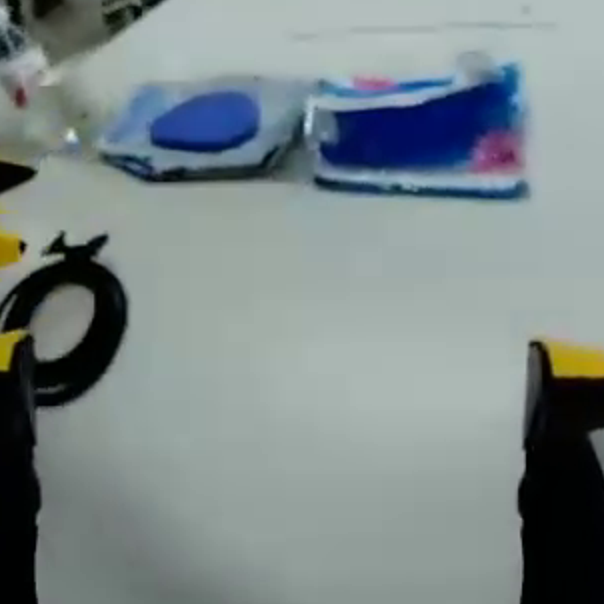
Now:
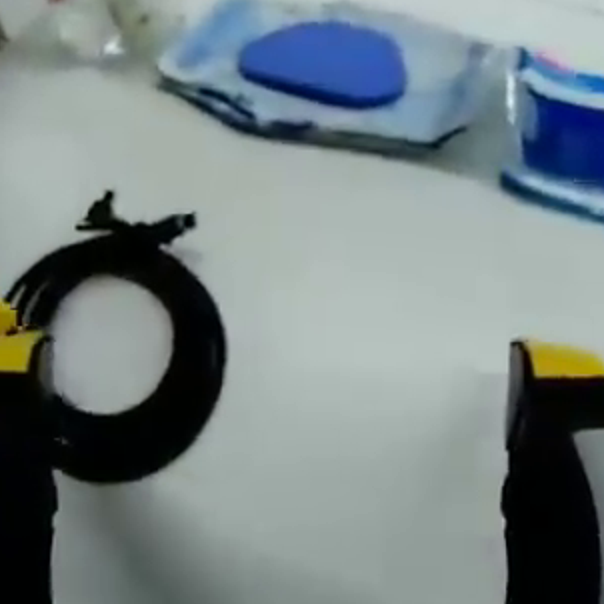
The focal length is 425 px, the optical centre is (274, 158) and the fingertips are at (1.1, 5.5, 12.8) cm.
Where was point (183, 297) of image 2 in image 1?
[104, 291]
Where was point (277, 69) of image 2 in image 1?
[170, 133]
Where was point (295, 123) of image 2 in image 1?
[175, 169]
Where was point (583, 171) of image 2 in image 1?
[381, 157]
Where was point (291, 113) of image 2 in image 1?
[174, 162]
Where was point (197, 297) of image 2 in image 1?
[112, 290]
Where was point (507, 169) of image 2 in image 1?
[316, 170]
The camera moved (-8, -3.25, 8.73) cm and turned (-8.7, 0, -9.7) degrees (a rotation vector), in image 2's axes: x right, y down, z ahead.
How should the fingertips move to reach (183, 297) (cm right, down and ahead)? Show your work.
In image 1: (104, 291)
Lens distortion: noticeable, but triangulation still works here
Corrected for the turn = (104, 291) rotated by (8.7, 0, 9.7) degrees = (95, 194)
Shift in y = 194 - 297 = -103 px
Pixels from centre = 194 - 158 = 36 px
Depth = (focal length · move down - pixels from centre · move ahead) / shift = (425 · (-3.25) - 36 · 8.73) / (-103) = (-1381.25 - 314.28) / (-103) = -1695.53 / (-103) = 16.5 cm
Right of the camera ≈ -3.7 cm
Down from the camera ≈ 5.7 cm
Offset = (right, down, depth) - fingertips = (-3.7, 5.7, 16.5) - (1.1, 5.5, 12.8) = (-4.8, 0.2, 3.7) cm
Between the fingers? no
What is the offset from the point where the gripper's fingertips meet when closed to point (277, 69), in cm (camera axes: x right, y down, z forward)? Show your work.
In image 1: (170, 133)
Lens distortion: small
Corrected for the turn = (170, 133) rotated by (8.7, 0, 9.7) degrees = (179, 50)
Shift in x = 179 - 277 = -98 px
Pixels from centre = 179 - 274 = -95 px
Depth = (focal length · move right - pixels from centre · move ahead) / shift = (425 · (-8) - (-95) · 8.73) / (-98) = (-3400 - (-829.35)) / (-98) = -2570.65 / (-98) = 26.2 cm
Right of the camera = (x - centre x) · depth / focal length = (277 - 274) · 26.2 / 425 = 0.2 cm
Down from the camera = (y - centre y) · depth / focal length = (69 - 158) · 26.2 / 425 = -5.5 cm
Offset = (right, down, depth) - fingertips = (0.2, -5.5, 26.2) - (1.1, 5.5, 12.8) = (-0.9, -11.0, 13.4) cm
Between the fingers? no
